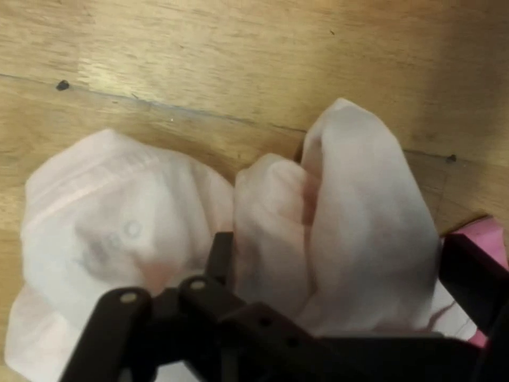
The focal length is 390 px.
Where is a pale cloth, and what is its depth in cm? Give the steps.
Position in the image: (130, 206)
Opposite edges: (24, 258), (430, 216)
Size in pixels = √((430 − 24)² + (258 − 216)²) = 408 px
Real size ≈ 14.8 cm
Depth = focal length × real size ÷ size in pixels = 390 × 14.8 ÷ 408 = 14.1 cm
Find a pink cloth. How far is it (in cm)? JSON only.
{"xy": [482, 231], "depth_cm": 22.8}
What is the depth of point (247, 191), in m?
0.159
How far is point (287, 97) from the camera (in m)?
0.209
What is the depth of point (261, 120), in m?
0.209
